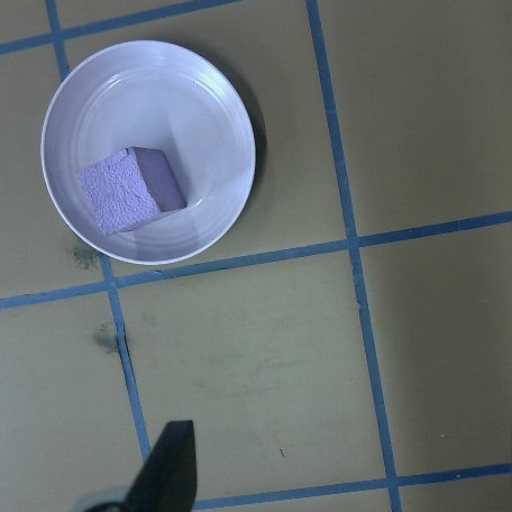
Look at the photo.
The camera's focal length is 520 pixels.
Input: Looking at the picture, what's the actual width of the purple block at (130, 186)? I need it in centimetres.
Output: 7.4 cm
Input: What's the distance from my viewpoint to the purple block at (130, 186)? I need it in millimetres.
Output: 424 mm
